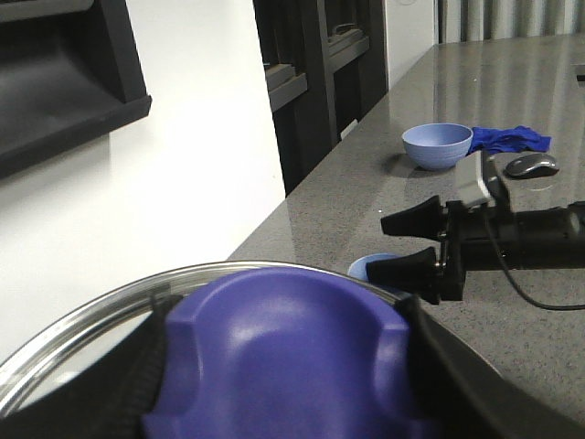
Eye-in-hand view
Depth comparison between the spot at pixel (x=64, y=379) and the spot at pixel (x=134, y=183): which is farther?
the spot at pixel (x=134, y=183)
As seen in the photo, which lies farther from the camera: the spot at pixel (x=186, y=103) or the spot at pixel (x=107, y=90)?
the spot at pixel (x=186, y=103)
Tell me the distance between the camera and the spot at pixel (x=246, y=112).
0.79 metres
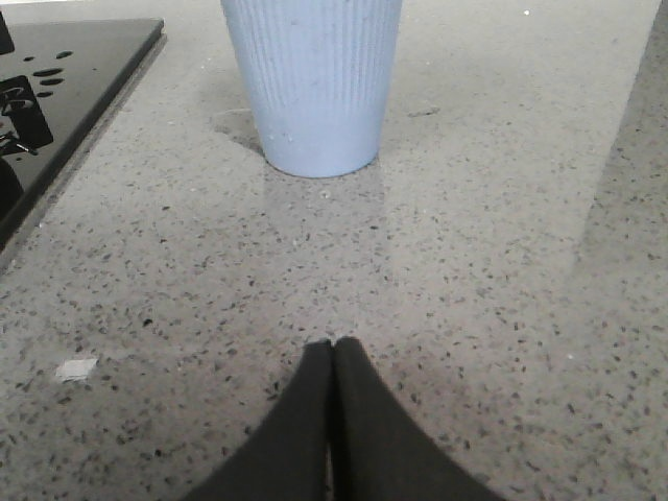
Depth comparison between the spot at pixel (x=324, y=352) and the spot at pixel (x=219, y=304): which is farther?
the spot at pixel (x=219, y=304)
As seen in the photo, which lies farther from the camera: the spot at pixel (x=149, y=28) or the spot at pixel (x=559, y=154)?
the spot at pixel (x=149, y=28)
Tell me the distance between the camera and the spot at pixel (x=495, y=371).
0.16 metres
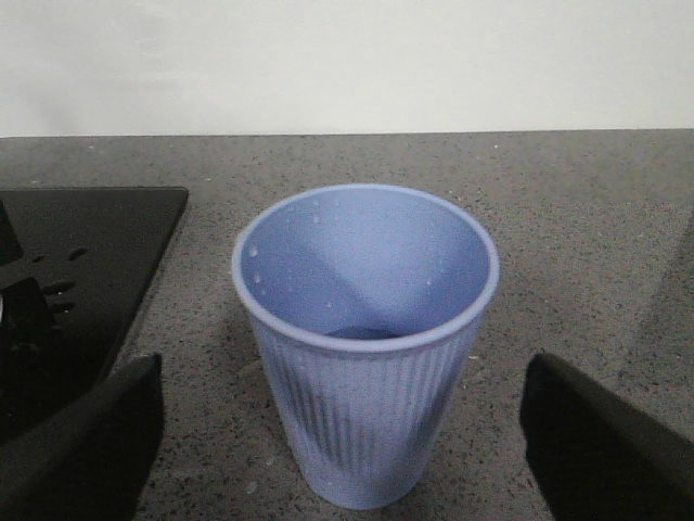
Depth comparison between the spot at pixel (x=343, y=432) and the spot at pixel (x=616, y=141): which is farther?
the spot at pixel (x=616, y=141)
As seen in the photo, which lies farther from the camera: the spot at pixel (x=123, y=306) or the spot at pixel (x=575, y=80)?
the spot at pixel (x=575, y=80)
Tell me the distance between the camera and the spot at pixel (x=588, y=244).
0.35 metres
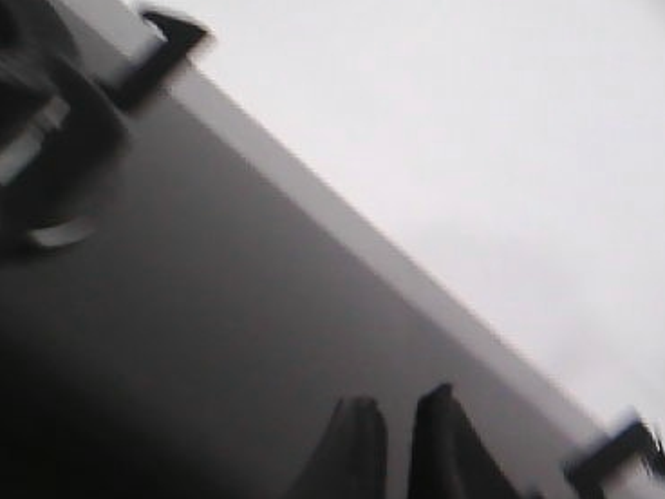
Tell me the distance between the camera and the spot at pixel (x=595, y=13).
0.56 metres
